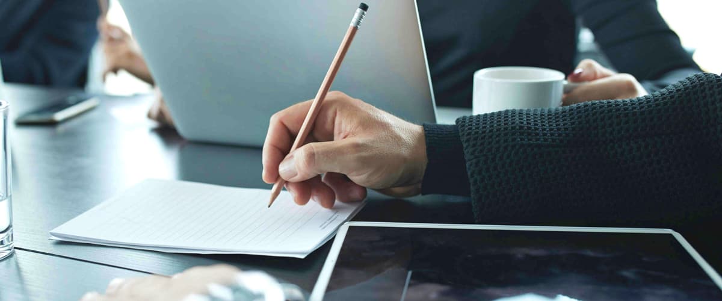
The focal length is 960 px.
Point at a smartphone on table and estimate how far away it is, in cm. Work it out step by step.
Position in the image: (59, 111)
Opposite edges: (15, 123), (98, 100)
Size in pixels = sqrt((98 - 15)^2 + (123 - 100)^2) = 86 px
Actual size: about 10.1 cm
Depth = focal length * actual size / size in pixels = 960 * 10.1 / 86 = 112.7 cm
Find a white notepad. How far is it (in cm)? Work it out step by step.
Position in the image: (206, 221)
Opposite edges: (54, 229), (349, 218)
Size in pixels = sqrt((349 - 54)^2 + (229 - 218)^2) = 295 px
Actual size: about 23.3 cm
Depth = focal length * actual size / size in pixels = 960 * 23.3 / 295 = 75.8 cm
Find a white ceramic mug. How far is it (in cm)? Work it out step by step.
Position in the image: (517, 89)
Opposite edges: (473, 91), (577, 84)
Size in pixels = sqrt((577 - 473)^2 + (91 - 84)^2) = 104 px
Actual size: about 9.4 cm
Depth = focal length * actual size / size in pixels = 960 * 9.4 / 104 = 86.8 cm
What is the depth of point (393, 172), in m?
0.776
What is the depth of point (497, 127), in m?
0.761
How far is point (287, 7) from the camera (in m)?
0.820
